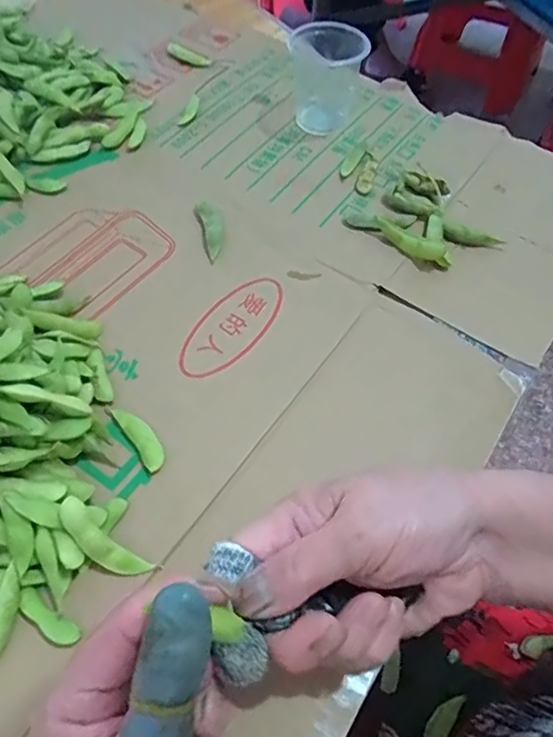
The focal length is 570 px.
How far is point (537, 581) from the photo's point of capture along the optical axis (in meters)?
0.255

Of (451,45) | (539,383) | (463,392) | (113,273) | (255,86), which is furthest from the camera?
(451,45)

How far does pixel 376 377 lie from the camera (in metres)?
0.377

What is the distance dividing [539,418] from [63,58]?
1060 mm

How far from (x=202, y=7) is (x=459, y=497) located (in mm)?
580

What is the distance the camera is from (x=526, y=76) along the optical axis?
1.599 m

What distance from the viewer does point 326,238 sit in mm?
424

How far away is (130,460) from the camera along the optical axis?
0.324m

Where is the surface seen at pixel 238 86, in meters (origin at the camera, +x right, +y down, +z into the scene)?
(-0.035, -0.260, 0.524)

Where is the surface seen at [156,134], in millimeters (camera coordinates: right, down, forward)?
(-103, -200, 485)

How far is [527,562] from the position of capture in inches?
9.91

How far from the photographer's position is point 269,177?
0.459 metres

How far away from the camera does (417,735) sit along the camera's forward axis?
445mm

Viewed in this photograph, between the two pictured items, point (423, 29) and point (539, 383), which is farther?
point (423, 29)

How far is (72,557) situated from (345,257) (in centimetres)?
26.8

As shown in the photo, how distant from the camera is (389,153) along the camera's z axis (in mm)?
476

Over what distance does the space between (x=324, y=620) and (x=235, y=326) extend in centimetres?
21.0

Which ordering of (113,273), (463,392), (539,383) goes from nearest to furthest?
(463,392)
(113,273)
(539,383)

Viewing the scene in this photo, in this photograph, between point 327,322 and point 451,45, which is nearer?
point 327,322

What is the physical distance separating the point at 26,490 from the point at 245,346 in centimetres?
15.8

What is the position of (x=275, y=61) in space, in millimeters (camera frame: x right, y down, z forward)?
(-1, -287, 533)

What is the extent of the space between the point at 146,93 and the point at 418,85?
1.357 metres

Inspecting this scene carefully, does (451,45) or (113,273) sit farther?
(451,45)
